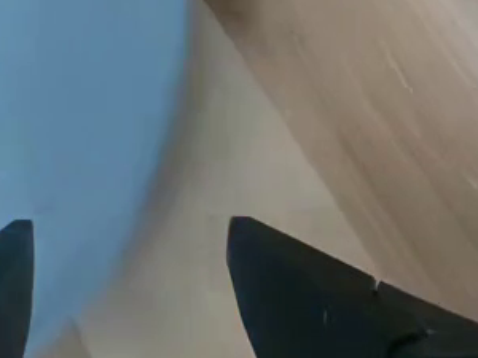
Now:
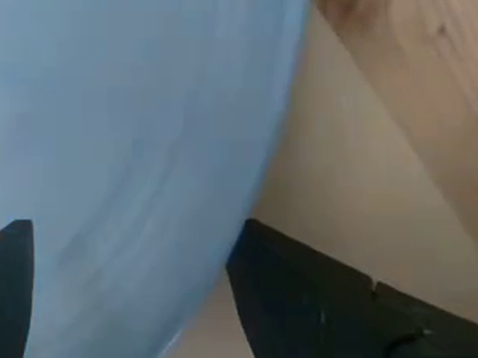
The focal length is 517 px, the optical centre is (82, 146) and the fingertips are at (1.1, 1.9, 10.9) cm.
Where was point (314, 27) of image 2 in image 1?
[207, 25]
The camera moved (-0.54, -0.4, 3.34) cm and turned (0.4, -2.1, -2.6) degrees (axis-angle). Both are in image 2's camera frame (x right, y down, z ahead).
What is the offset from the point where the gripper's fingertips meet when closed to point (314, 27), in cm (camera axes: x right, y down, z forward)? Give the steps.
Same point in image 1: (207, 25)
Lens distortion: small
Without the rotation = (207, 25) rotated by (-0.4, 2.1, 2.6) degrees = (232, 34)
Disparity in x = 232 - 314 = -82 px
Pixels from centre = 232 - 82 = 150 px
Depth = (focal length × move right - pixels from centre × move ahead) / disparity = (517 × (-0.54) - 150 × 3.34) / (-82) = (-279.18 - 501) / (-82) = -780.18 / (-82) = 9.5 cm
Right of the camera = (x - centre x) × depth / focal length = (314 - 82) × 9.5 / 517 = 4.3 cm
Down from the camera = (y - centre y) × depth / focal length = (27 - 146) × 9.5 / 517 = -2.2 cm
Offset = (right, down, depth) - fingertips = (4.3, -2.2, 9.5) - (1.1, 1.9, 10.9) = (3.2, -4.1, -1.4) cm
Is that point where the fingertips would close? no
